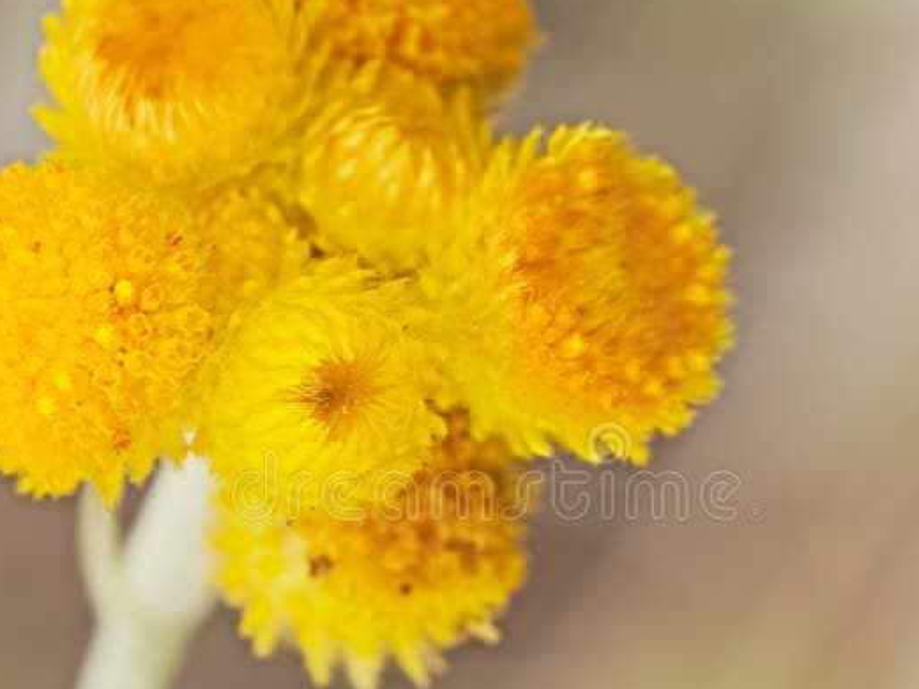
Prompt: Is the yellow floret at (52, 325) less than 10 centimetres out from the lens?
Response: yes

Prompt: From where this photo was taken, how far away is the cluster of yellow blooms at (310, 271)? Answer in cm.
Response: 6.3 centimetres

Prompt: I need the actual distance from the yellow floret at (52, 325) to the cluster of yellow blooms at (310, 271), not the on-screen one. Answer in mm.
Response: 8 millimetres

